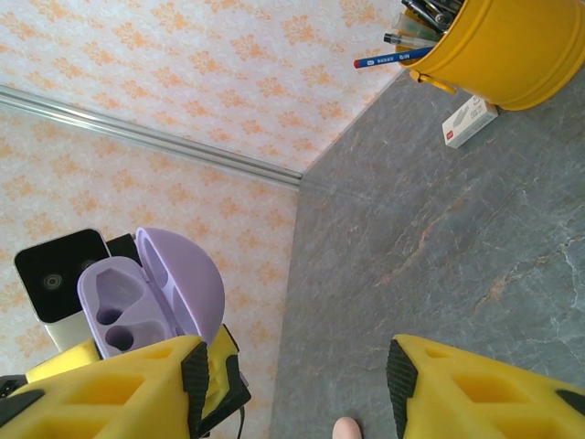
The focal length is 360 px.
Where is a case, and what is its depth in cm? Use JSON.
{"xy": [123, 297], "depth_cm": 11.9}
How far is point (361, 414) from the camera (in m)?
0.429
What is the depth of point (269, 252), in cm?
89.1
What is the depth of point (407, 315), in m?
0.394
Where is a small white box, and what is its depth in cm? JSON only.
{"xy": [471, 123], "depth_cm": 34.9}
